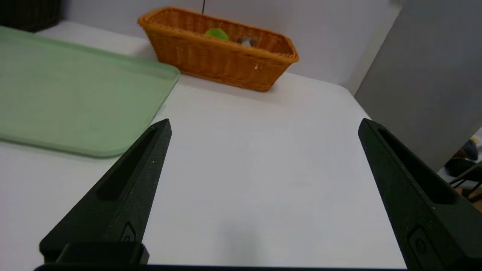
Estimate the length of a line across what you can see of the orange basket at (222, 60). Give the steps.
Physical size ≈ 25.3 cm
Opposite edges: (145, 32), (288, 66)
Apparent size = √((288 − 145)² + (66 − 32)²) = 147 px
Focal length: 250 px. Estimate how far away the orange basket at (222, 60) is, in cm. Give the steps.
Depth = focal length × physical size / apparent size = 250 × 25.3 / 147 = 43.0 cm
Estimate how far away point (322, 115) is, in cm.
46.9
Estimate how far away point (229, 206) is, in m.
0.250
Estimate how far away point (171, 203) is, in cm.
23.7
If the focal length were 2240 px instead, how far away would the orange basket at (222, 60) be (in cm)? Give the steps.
Depth = focal length × physical size / apparent size = 2240 × 25.3 / 147 = 385.5 cm
